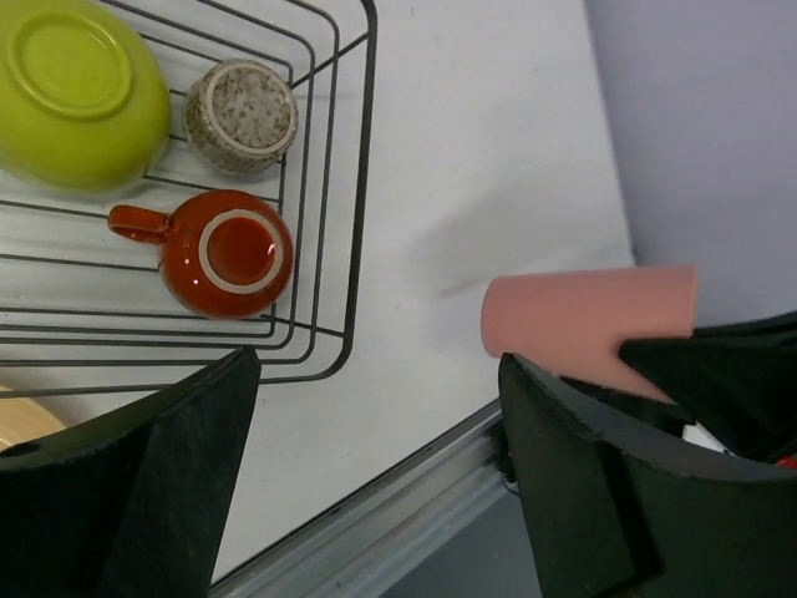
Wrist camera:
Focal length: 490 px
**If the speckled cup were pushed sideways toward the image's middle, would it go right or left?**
right

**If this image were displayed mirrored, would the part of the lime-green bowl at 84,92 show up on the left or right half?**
right

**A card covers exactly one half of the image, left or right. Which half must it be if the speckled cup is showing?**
right

